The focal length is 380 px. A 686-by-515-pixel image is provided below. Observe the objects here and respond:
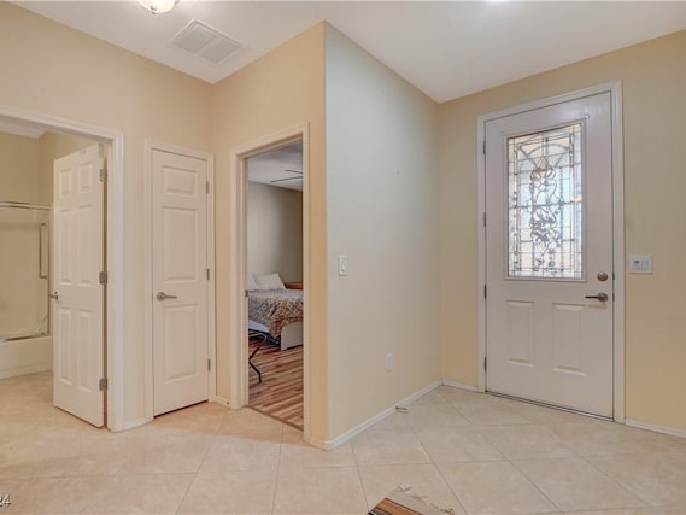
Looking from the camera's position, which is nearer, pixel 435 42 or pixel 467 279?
pixel 435 42

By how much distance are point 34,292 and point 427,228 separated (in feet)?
14.3

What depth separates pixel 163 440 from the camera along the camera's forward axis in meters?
2.40

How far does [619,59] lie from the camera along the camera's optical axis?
2.77m

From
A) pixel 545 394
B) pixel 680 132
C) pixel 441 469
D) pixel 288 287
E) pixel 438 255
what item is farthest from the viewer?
pixel 288 287

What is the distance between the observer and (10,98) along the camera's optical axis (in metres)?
2.11

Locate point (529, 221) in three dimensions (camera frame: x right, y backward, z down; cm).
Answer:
(151, -312, -29)

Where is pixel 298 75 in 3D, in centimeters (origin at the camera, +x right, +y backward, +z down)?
(-30, -251, -122)

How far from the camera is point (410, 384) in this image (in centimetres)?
315

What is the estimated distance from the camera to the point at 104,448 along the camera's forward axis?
229cm

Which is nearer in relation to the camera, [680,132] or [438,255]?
[680,132]

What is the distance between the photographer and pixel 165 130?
2.84 metres

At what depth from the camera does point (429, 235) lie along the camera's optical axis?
3.47 m

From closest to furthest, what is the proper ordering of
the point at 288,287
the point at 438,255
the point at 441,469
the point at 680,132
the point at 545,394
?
the point at 441,469
the point at 680,132
the point at 545,394
the point at 438,255
the point at 288,287

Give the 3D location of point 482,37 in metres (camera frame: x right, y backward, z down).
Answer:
(0.94, -2.58, -1.48)

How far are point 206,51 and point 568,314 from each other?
3.31 m

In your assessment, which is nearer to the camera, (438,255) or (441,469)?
(441,469)

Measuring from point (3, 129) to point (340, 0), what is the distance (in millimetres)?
4058

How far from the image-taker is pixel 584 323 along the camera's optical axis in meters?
2.89

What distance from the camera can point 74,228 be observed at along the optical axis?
278 cm

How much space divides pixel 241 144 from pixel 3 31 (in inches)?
58.3

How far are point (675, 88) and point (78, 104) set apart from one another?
3928 mm

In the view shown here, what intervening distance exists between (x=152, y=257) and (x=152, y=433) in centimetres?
122
